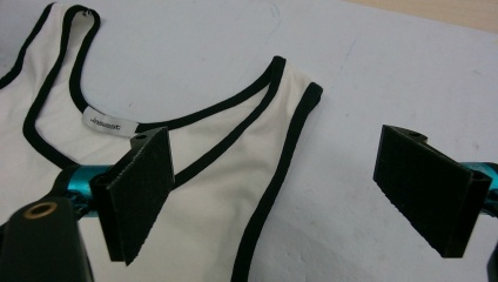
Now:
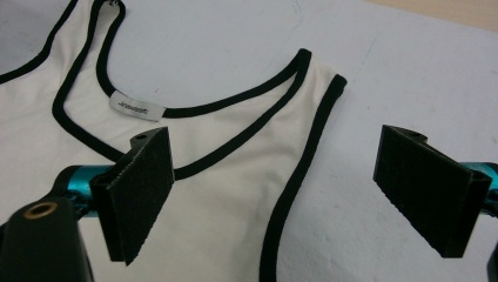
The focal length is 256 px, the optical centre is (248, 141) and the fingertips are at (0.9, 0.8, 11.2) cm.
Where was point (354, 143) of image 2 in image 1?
[331, 154]
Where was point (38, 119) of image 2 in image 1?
[8, 139]
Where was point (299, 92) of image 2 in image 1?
[273, 102]
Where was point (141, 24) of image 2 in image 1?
[116, 34]
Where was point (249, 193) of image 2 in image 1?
[222, 212]
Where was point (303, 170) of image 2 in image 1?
[276, 187]
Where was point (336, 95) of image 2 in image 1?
[311, 105]
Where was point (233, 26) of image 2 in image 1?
[209, 33]
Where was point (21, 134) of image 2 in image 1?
out of view
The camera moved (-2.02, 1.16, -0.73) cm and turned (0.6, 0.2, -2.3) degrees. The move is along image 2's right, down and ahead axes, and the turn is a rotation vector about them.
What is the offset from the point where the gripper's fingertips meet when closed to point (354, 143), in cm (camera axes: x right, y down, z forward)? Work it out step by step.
Match in image 1: (331, 154)
Lens distortion: small
Without the rotation = (331, 154) rotated by (-0.6, -0.2, 2.3) degrees = (329, 160)
Disparity in x = 329 - 354 = -25 px
Pixels from centre = 329 - 248 = 81 px
Depth = (focal length * move right - pixels from centre * move ahead) / disparity = (256 * (-2.02) - 81 * (-0.73)) / (-25) = (-517.12 - (-59.13)) / (-25) = -457.99 / (-25) = 18.3 cm
Right of the camera = (x - centre x) * depth / focal length = (354 - 248) * 18.3 / 256 = 7.6 cm
Down from the camera = (y - centre y) * depth / focal length = (143 - 141) * 18.3 / 256 = 0.1 cm
From the fingertips = (right, down, depth) - fingertips = (7.6, 0.1, 18.3) - (0.9, 0.8, 11.2) = (6.7, -0.7, 7.1) cm
Is that point where the fingertips would close? no
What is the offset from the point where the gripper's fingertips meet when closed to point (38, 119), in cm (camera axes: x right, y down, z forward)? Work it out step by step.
Match in image 1: (8, 139)
Lens distortion: small
Without the rotation = (8, 139) rotated by (-0.6, -0.2, 2.3) degrees = (7, 132)
Disparity in x = 7 - 38 = -31 px
Pixels from centre = 7 - 248 = -241 px
Depth = (focal length * move right - pixels from centre * move ahead) / disparity = (256 * (-2.02) - (-241) * (-0.73)) / (-31) = (-517.12 - 175.93) / (-31) = -693.05 / (-31) = 22.4 cm
Right of the camera ~ -18.6 cm
Down from the camera ~ -2.0 cm
From the fingertips = (right, down, depth) - fingertips = (-18.6, -2.0, 22.4) - (0.9, 0.8, 11.2) = (-19.5, -2.8, 11.2) cm
Is that point where the fingertips would close? no
